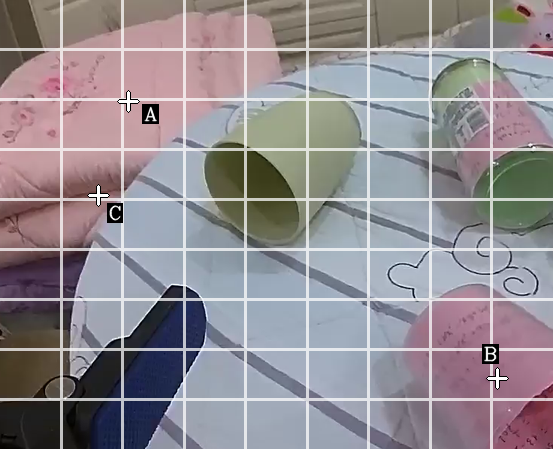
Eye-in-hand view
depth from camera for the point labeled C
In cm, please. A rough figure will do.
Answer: 87 centimeters
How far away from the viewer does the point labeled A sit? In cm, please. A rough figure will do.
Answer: 99 centimeters
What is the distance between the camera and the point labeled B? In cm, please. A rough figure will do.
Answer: 15 centimeters
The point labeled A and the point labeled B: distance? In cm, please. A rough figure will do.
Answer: 100 centimeters
